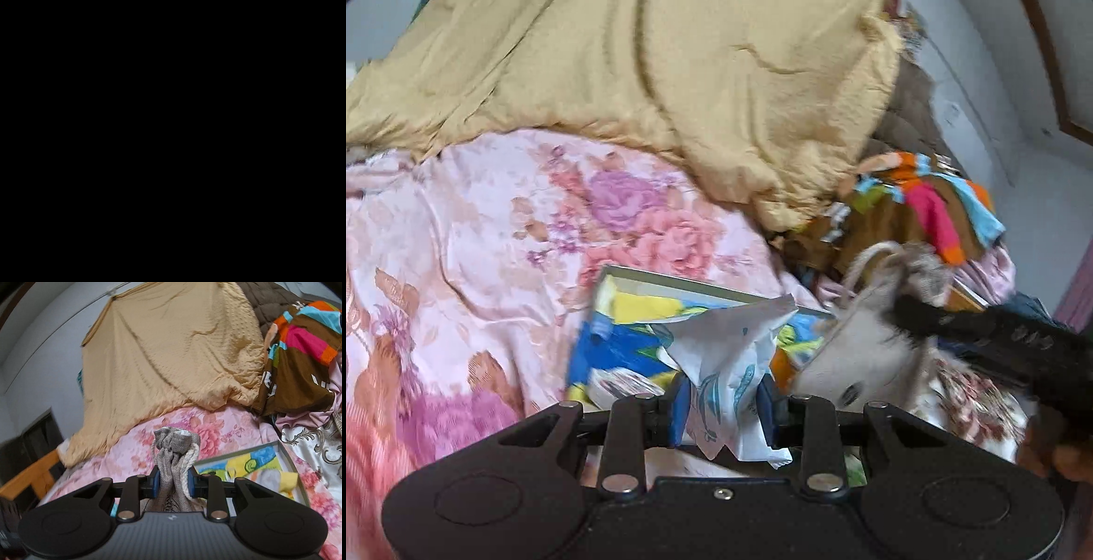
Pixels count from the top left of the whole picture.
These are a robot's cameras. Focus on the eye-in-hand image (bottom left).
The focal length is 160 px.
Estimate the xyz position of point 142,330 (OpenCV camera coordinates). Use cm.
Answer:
(-19.4, -62.6, 84.5)

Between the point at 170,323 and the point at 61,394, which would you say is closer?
the point at 170,323

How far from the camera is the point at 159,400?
0.688 m

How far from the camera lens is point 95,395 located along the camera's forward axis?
973 mm

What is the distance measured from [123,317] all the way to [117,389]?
59.0cm

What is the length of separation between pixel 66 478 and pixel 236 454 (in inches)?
26.32

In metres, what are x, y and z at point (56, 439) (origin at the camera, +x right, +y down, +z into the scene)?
(-1.248, 0.095, 1.365)

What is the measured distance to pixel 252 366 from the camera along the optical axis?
1.671 feet

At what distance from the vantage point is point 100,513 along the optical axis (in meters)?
0.053

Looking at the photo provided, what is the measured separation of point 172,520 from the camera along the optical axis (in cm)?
5.4

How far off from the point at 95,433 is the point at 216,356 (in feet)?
2.520

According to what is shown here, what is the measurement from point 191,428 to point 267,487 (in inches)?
15.51

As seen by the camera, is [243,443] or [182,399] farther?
[182,399]

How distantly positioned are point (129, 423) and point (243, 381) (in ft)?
1.712

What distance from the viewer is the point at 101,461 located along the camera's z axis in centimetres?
62.2

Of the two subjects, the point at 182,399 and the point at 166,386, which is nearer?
the point at 182,399

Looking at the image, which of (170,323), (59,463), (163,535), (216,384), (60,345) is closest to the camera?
(163,535)

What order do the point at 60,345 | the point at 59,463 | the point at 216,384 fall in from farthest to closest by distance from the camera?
the point at 60,345, the point at 59,463, the point at 216,384

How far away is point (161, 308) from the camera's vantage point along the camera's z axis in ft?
2.723

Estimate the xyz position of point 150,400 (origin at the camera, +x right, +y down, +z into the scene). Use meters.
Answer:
(-0.101, -0.134, 0.703)

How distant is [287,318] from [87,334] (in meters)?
1.313

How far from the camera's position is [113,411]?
0.809 m

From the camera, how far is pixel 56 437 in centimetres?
135.4
